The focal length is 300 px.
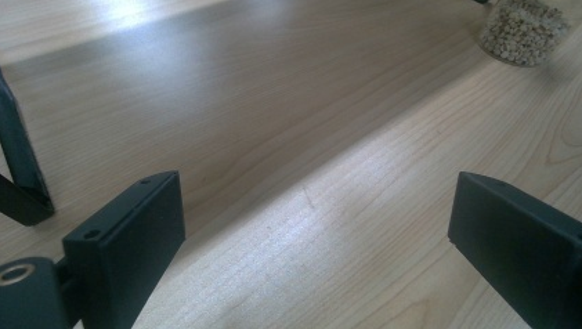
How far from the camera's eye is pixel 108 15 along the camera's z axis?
296 millimetres

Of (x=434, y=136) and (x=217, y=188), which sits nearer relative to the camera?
(x=217, y=188)

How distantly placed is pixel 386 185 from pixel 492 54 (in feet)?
0.632

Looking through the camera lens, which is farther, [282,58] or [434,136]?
[282,58]

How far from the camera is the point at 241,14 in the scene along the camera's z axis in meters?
0.308

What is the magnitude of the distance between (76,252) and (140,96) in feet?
0.630

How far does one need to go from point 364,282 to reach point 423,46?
0.234 metres

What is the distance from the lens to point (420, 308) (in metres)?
0.140

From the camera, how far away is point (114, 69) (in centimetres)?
24.4

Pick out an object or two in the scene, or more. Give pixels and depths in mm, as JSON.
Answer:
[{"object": "jar", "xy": [526, 31], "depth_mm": 246}]

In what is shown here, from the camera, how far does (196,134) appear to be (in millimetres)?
202

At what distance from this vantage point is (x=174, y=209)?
0.299ft

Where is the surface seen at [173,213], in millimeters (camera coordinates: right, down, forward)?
(-35, 15, 90)

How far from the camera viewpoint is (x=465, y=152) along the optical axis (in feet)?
0.658

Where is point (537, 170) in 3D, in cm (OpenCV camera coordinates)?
(16.0, 0.4, 19.4)

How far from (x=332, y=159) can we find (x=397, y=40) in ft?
0.544

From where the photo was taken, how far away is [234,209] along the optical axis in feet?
0.552

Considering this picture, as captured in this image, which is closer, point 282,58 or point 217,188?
point 217,188
